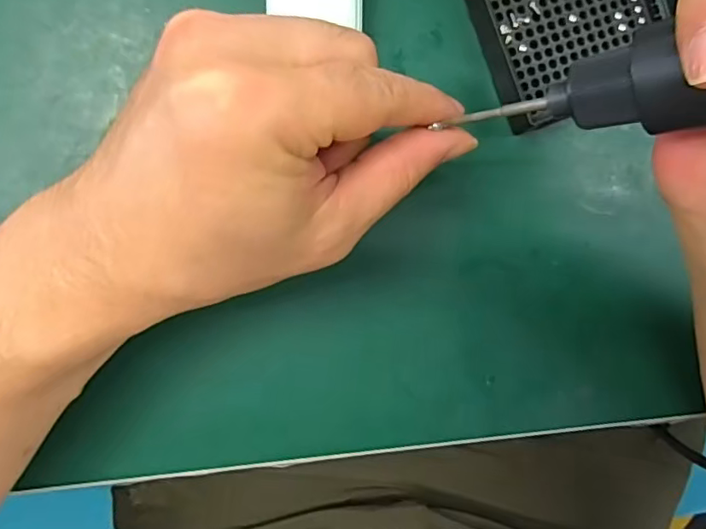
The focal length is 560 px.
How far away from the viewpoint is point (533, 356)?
0.280m

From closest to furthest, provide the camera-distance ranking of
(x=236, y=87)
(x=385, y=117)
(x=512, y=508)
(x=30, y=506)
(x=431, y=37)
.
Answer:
1. (x=236, y=87)
2. (x=385, y=117)
3. (x=431, y=37)
4. (x=512, y=508)
5. (x=30, y=506)

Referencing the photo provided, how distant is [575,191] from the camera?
0.907ft

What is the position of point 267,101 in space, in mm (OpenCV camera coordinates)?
(-21, -42, 140)

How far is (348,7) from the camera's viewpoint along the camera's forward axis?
228 mm

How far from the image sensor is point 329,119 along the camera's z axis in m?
0.152

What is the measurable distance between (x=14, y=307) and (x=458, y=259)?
0.596 ft

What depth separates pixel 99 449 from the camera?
0.252 m

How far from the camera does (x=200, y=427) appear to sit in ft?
0.885

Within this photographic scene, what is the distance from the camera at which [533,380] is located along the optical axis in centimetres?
28.1

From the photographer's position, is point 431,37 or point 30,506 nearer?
point 431,37

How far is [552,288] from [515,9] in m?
0.141

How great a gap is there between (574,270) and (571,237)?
0.055ft

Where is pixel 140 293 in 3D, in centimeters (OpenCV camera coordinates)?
(-6.2, 0.8, 17.5)

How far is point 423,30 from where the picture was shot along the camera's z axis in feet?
0.871

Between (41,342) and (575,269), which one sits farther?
(575,269)

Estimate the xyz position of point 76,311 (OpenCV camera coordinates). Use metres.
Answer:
(-0.080, 0.013, 0.176)

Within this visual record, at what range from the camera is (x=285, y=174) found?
0.150 meters

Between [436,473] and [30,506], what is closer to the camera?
[436,473]

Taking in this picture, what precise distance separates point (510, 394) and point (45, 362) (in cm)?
20.1

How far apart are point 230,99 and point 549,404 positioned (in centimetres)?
22.5

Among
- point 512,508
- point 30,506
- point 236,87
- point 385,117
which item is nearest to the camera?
point 236,87

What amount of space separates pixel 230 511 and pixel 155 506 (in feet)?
0.174
